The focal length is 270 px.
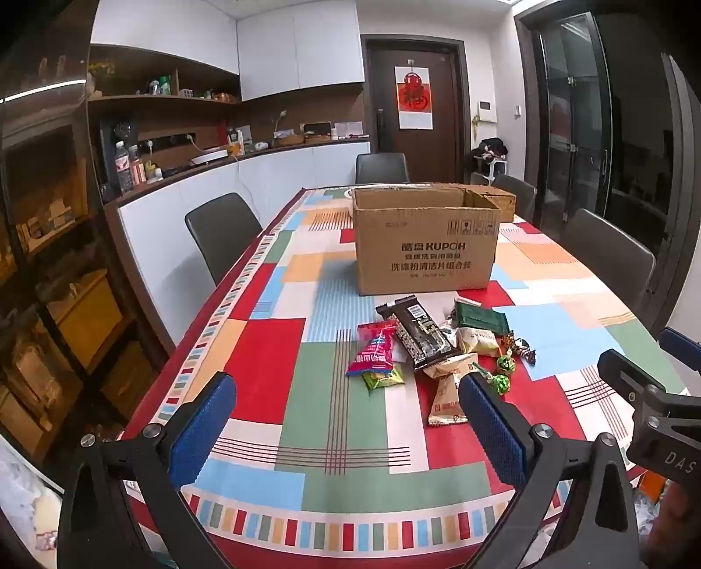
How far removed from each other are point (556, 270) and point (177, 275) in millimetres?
1334

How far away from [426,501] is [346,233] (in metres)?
0.639

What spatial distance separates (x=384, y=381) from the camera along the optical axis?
287mm

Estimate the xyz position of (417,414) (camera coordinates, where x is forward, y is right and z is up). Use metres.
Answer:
(0.259, 0.074, -0.123)

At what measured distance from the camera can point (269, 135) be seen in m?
2.074

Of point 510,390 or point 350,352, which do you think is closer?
point 510,390

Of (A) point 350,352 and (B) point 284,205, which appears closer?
(A) point 350,352

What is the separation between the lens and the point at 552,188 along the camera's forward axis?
1470 millimetres

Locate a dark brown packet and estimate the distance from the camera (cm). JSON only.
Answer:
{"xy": [416, 333], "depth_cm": 31.8}

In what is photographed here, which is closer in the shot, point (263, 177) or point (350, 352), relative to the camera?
point (350, 352)

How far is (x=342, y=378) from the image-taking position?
0.311 m

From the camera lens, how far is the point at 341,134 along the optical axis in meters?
2.039

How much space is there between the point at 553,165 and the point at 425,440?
2.153 meters

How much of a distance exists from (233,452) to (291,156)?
219.5 centimetres

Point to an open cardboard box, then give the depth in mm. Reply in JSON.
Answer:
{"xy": [425, 239], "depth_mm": 383}

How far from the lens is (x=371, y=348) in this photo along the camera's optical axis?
0.307m

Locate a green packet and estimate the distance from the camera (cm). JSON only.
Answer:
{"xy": [480, 317], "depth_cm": 35.0}

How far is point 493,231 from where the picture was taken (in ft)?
1.207

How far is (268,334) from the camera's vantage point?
0.389m

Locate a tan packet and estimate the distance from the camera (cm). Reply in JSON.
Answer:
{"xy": [449, 396], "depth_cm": 24.3}

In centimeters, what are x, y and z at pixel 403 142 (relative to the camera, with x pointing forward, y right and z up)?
(225.7, 54.5, 150.3)

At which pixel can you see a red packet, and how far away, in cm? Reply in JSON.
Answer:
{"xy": [375, 346], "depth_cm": 30.7}
